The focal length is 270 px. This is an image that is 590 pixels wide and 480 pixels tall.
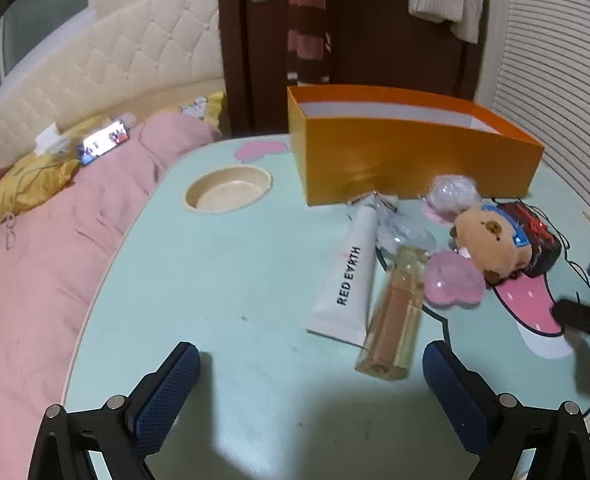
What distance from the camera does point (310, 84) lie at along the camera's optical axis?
60.9 centimetres

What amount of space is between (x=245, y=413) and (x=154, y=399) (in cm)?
4.1

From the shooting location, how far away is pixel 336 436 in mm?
80

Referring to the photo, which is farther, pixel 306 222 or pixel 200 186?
pixel 200 186

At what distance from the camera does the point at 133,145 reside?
1.718 feet

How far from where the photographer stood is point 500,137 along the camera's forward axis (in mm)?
154

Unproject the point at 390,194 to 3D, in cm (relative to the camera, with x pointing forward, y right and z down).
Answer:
(19.1, 7.3, -3.6)

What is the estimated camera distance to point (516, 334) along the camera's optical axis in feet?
0.33

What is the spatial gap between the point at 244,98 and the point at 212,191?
0.58 meters

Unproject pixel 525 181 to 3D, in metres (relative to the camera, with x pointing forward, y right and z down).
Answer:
(0.187, 0.230, -0.067)

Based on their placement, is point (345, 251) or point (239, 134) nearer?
point (345, 251)

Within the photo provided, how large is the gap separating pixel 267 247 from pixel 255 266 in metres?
0.02

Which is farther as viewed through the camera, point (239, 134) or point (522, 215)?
point (239, 134)

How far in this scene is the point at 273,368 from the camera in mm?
105

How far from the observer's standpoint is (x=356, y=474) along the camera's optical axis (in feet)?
0.22

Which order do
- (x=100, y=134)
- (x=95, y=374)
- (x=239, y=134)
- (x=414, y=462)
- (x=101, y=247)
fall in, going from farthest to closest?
1. (x=239, y=134)
2. (x=100, y=134)
3. (x=101, y=247)
4. (x=95, y=374)
5. (x=414, y=462)

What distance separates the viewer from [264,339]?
0.12m

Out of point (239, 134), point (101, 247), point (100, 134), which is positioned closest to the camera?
point (101, 247)

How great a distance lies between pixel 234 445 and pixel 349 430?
0.152 ft

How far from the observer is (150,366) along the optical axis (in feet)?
0.34

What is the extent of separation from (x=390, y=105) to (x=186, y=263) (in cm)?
25.5

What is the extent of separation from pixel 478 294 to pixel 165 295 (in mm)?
176

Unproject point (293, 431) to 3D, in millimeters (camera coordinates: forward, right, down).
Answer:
(83, -1, 74)
